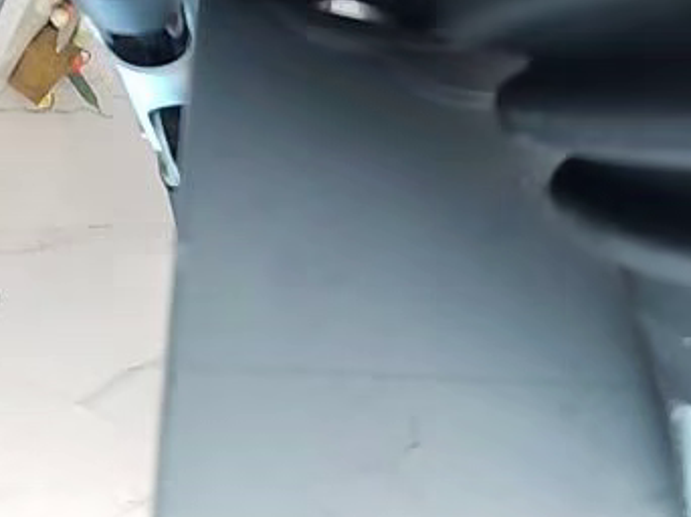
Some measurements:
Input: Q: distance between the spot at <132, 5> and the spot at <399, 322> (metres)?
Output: 0.057 meters
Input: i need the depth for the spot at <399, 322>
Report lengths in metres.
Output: 0.076 meters
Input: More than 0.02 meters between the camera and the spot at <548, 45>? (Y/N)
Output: Y
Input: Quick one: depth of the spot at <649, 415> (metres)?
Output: 0.075 meters
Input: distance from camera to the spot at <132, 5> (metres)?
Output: 0.090 meters
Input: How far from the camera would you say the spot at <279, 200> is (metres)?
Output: 0.077 meters
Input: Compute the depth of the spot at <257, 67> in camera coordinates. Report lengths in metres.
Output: 0.080 meters
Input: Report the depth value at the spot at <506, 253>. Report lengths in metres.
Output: 0.077 meters
